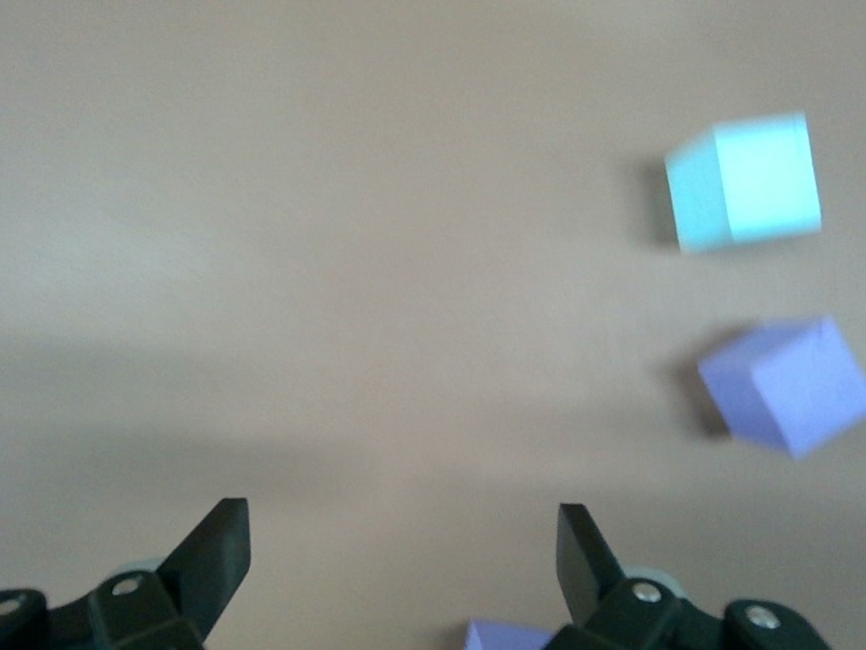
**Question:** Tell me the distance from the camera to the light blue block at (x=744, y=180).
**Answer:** Depth: 30.4 cm.

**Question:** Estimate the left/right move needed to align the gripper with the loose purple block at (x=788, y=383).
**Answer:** For the loose purple block at (x=788, y=383): 21.6 cm right.

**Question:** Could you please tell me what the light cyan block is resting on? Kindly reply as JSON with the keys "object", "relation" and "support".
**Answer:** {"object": "light cyan block", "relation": "on", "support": "plain beige-grey surface"}

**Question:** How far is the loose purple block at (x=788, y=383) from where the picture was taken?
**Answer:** The depth is 30.5 cm.

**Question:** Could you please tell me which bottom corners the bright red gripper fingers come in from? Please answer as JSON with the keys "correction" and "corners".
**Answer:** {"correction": "the gripper fingers are black, not bright red", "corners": ["bottom left", "bottom right"]}

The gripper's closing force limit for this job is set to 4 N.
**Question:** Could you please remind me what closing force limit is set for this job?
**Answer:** The closing force limit is set to 4 N.

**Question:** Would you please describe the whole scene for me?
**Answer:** The camera looks down on a plain beige-grey surface with soft shadows across it. A light cyan block and a purple-blue block sit on the right side, and part of another purple-blue block shows at the bottom edge. Two black gripper fingers with metal screws reach in from the bottom corners.

